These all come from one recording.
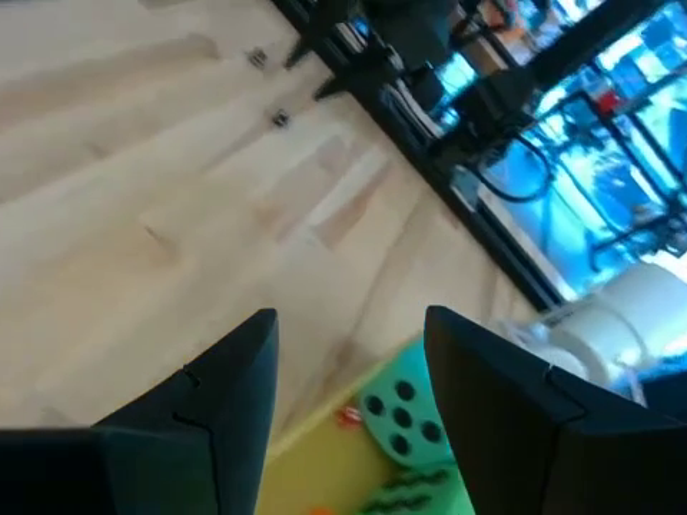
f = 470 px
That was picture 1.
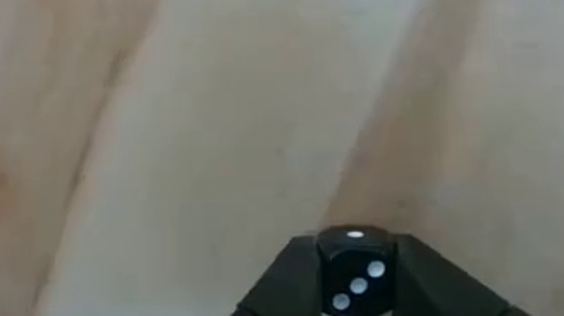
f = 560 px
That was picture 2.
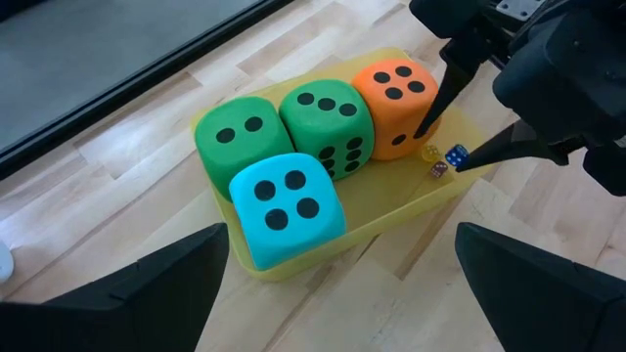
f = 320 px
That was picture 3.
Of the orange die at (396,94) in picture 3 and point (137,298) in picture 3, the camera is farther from the orange die at (396,94) in picture 3.
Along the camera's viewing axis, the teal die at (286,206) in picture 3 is 9.5 inches out.
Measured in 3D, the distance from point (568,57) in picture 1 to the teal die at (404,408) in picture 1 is 18.2 inches.
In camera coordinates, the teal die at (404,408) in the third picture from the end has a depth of 13.3 inches.
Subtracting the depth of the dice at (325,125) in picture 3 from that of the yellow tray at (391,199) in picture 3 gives 2.0 inches.
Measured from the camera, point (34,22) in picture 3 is 22.2 inches away.
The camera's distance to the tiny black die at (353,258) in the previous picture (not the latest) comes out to 3.8 inches.
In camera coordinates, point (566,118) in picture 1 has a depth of 153.2 inches.
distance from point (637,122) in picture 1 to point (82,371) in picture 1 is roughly 174.3 inches
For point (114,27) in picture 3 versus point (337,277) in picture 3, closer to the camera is point (337,277) in picture 3.
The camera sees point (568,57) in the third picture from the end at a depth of 22.0 inches.
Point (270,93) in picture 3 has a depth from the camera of 16.0 inches.
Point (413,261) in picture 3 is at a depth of 12.1 inches.
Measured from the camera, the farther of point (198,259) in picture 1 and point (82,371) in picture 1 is point (198,259) in picture 1.
